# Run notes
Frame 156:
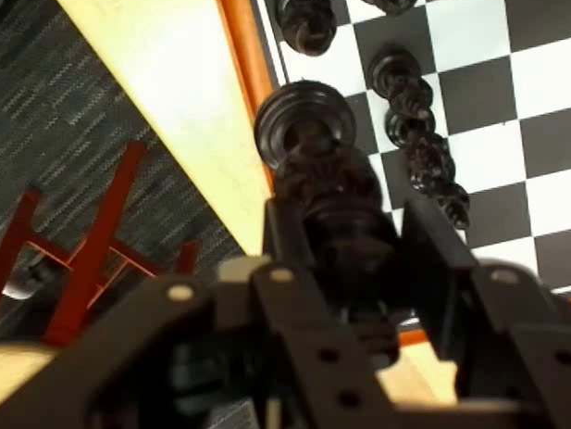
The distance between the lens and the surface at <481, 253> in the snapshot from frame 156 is 44 cm.
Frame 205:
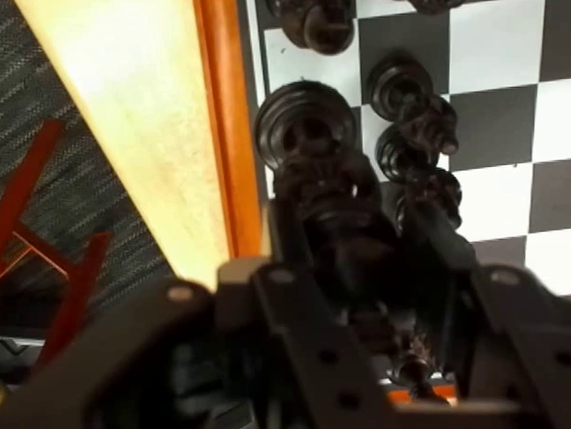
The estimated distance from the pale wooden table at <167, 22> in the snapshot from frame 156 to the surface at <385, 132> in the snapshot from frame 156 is 14 cm.
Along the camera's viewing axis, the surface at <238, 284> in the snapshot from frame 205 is 13 cm out.
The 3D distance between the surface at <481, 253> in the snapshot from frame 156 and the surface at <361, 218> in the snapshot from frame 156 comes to 29 cm.
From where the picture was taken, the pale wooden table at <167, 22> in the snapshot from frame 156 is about 38 cm away.
